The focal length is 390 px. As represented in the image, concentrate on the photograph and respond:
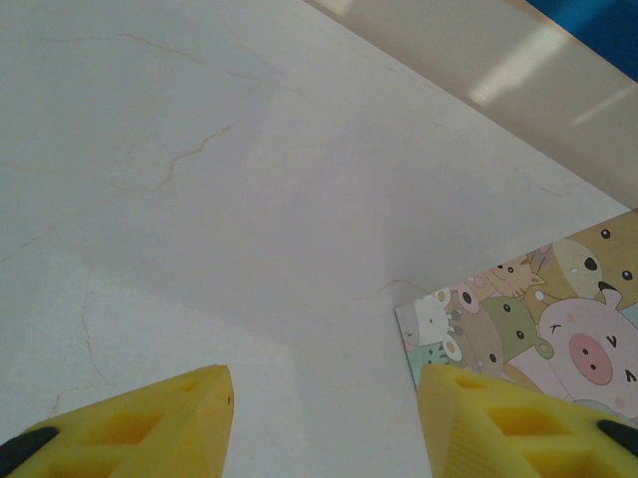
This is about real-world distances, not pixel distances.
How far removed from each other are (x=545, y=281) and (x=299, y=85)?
30.5cm

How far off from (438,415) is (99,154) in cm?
31.0

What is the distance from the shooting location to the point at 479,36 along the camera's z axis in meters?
0.47

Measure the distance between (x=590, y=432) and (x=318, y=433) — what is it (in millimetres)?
259

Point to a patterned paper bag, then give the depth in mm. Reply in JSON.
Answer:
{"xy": [543, 314], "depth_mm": 225}

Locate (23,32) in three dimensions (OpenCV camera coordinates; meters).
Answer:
(-0.238, -0.166, 0.312)

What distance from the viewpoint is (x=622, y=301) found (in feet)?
0.62

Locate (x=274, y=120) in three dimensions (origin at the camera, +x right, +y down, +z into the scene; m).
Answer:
(-0.044, -0.114, 0.380)

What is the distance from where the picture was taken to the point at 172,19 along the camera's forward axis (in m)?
0.38

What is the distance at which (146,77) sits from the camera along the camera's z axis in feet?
1.12

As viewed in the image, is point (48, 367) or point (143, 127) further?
point (143, 127)

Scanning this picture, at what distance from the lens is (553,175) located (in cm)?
54.6

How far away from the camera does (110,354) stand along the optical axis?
0.25 m

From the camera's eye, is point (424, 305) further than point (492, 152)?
No

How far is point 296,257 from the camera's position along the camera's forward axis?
1.099ft

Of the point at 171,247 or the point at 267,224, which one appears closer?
the point at 171,247

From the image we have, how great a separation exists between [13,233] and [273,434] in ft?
0.73

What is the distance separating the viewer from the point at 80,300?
258mm
